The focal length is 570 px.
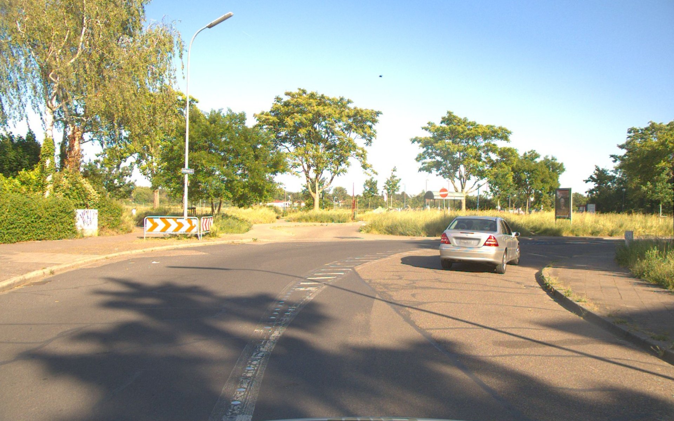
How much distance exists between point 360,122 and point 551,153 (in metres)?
26.1

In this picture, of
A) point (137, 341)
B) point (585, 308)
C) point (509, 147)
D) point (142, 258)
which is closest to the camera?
point (137, 341)

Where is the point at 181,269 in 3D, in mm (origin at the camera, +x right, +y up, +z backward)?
(-3886, -1446, -13677)

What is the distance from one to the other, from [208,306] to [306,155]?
137 ft

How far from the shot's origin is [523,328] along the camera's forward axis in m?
7.73

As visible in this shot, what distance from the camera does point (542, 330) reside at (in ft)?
25.0

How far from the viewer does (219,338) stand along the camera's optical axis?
21.7 ft

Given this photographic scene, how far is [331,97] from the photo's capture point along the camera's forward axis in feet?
179

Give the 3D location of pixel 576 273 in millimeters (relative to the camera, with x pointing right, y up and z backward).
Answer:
(5769, -1560, -14001)

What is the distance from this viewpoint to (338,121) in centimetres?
5461

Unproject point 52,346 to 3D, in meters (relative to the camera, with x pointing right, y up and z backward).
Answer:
(-3.20, -1.46, -6.26)

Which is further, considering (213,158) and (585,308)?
(213,158)

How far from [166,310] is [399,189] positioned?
170 ft

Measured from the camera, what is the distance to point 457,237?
46.7 ft

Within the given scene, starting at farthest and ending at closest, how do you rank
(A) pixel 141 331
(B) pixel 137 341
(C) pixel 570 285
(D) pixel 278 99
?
(D) pixel 278 99 → (C) pixel 570 285 → (A) pixel 141 331 → (B) pixel 137 341

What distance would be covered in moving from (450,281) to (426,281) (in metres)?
0.52

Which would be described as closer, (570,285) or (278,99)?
(570,285)

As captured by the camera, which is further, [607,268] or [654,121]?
[654,121]

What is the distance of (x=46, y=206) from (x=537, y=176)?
57126mm

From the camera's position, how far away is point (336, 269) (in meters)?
14.2

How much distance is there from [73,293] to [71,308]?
1.86 m

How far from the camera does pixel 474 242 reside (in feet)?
46.7

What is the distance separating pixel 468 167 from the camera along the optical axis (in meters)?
64.7
